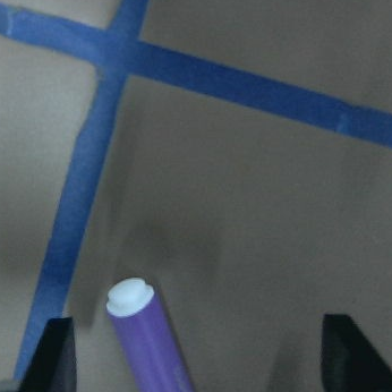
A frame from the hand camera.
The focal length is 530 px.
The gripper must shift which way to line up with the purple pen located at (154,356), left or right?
Left.
